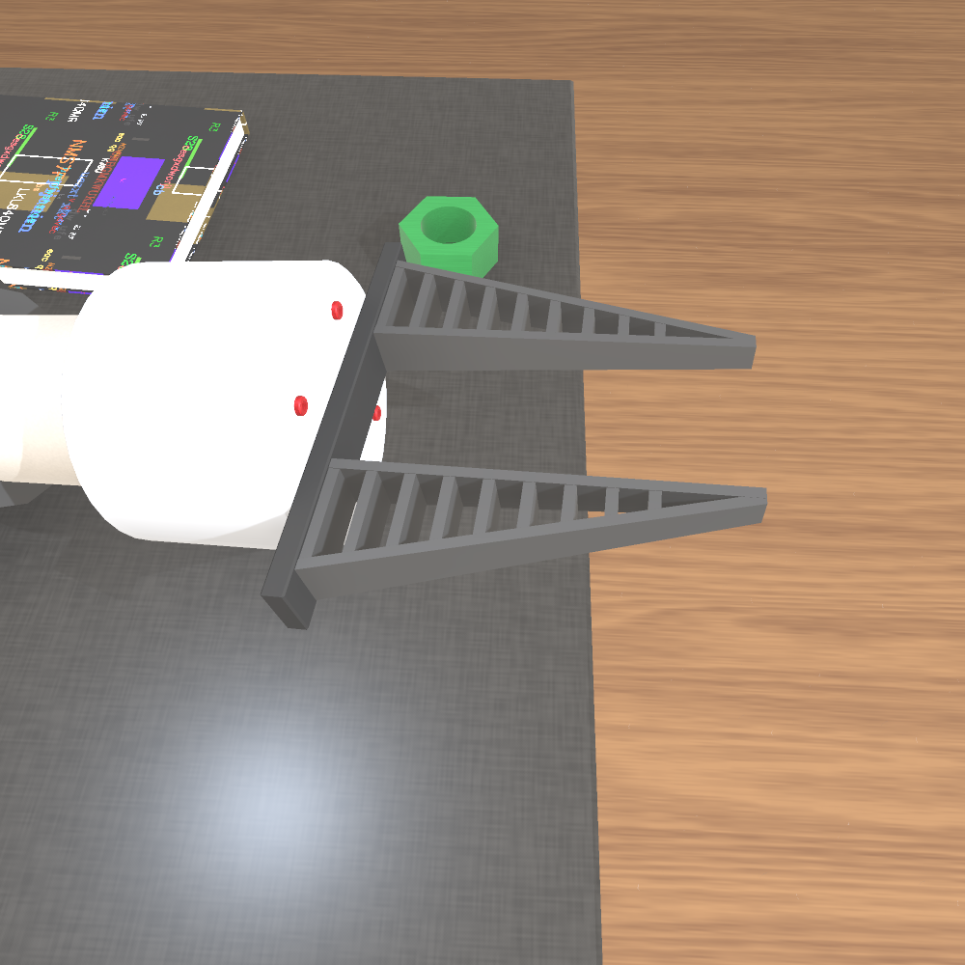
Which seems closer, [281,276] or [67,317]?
[281,276]

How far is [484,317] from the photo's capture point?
8.44 inches

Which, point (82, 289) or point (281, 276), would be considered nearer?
point (281, 276)

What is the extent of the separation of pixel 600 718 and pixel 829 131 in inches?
50.41

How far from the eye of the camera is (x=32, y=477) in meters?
0.218

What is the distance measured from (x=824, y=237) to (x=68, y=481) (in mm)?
1395

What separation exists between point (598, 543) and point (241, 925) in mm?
147

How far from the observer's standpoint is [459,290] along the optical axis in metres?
0.222

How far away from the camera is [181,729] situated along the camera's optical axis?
0.235 metres

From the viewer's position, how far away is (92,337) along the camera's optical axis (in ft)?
0.597

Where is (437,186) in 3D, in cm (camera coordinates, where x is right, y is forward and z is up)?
(-2.3, 37.6, 15.0)

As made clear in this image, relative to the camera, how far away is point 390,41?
5.477ft

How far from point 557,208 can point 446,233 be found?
59 millimetres

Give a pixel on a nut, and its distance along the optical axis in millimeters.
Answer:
(451, 228), 347 millimeters

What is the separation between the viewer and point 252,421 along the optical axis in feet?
0.564

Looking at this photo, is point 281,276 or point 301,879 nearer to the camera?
point 281,276

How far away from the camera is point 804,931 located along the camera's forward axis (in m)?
0.767

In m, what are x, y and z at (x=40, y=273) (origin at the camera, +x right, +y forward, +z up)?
(-0.197, 0.331, 0.093)
